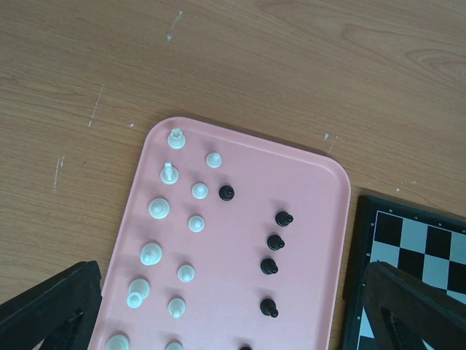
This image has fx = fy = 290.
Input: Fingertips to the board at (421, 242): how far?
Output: ~29.9 centimeters
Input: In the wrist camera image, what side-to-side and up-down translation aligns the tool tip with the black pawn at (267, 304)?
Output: 3.5 centimeters right / 15.8 centimeters down
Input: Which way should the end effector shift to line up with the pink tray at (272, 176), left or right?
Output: right
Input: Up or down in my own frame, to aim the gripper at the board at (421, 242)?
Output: down
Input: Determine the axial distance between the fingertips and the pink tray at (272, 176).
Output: ~20.3 centimeters
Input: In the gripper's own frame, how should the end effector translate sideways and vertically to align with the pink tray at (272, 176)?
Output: 4.3 centimeters right / 5.6 centimeters down
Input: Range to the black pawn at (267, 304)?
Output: ~27.7 centimeters
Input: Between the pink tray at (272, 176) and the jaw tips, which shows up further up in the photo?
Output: the pink tray at (272, 176)
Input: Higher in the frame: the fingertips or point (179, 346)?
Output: the fingertips
